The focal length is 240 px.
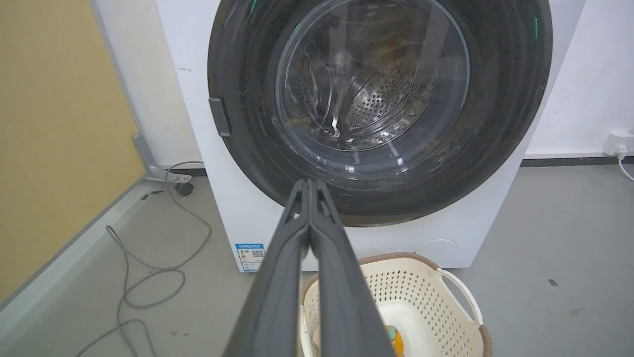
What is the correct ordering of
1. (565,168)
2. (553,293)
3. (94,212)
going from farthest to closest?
1. (565,168)
2. (94,212)
3. (553,293)

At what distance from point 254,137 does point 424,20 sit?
1.034 ft

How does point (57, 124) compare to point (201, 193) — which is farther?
point (201, 193)

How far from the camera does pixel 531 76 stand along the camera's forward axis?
0.33m

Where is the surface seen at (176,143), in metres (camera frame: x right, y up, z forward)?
(-0.594, 0.127, 1.031)

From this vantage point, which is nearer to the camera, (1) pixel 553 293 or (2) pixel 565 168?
(1) pixel 553 293

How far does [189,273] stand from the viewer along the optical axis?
693mm

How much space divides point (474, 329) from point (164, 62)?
1.15 m

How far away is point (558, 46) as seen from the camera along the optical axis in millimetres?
337

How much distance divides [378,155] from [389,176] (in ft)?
0.15

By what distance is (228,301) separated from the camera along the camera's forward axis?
0.62 meters

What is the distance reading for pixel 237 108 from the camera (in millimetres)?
381

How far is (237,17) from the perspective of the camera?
0.31 m

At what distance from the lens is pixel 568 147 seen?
0.99 m

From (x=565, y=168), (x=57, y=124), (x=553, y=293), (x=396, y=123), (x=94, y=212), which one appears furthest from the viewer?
(x=565, y=168)

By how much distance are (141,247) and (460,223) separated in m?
0.94

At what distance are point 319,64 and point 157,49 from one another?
751 millimetres

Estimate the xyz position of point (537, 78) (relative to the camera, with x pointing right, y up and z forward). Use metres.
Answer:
(0.308, 0.131, 0.319)

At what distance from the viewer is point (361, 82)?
0.42 metres

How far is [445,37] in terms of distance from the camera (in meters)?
0.36

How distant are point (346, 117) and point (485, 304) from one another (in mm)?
561

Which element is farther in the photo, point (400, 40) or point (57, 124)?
point (57, 124)

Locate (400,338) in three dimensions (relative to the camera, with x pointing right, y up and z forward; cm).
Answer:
(16.5, -32.0, 45.9)
